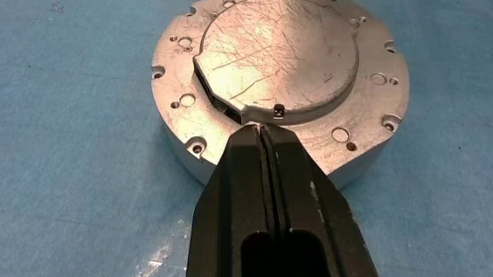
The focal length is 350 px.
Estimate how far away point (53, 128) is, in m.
0.152
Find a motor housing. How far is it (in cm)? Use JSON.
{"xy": [209, 130], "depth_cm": 11.5}
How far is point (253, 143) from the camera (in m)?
0.082
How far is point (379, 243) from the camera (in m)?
0.123
